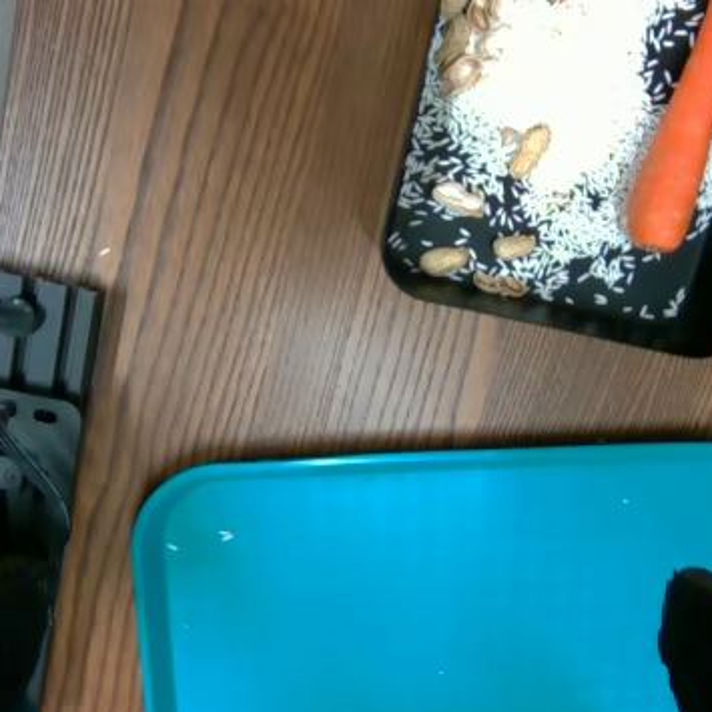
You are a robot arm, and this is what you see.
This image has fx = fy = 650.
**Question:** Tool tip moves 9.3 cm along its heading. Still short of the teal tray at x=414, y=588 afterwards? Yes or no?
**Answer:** Yes.

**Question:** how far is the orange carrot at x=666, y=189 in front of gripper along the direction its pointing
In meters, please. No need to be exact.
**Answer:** ~0.24 m.

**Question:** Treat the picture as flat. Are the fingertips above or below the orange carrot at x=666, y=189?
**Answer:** Below.

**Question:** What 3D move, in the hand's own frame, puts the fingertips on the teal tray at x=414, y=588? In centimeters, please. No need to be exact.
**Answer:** 3 cm to the right, 21 cm down, 21 cm forward.

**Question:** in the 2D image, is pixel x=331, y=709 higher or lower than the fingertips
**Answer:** Lower.

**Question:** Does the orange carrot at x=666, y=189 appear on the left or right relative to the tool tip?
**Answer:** Right.

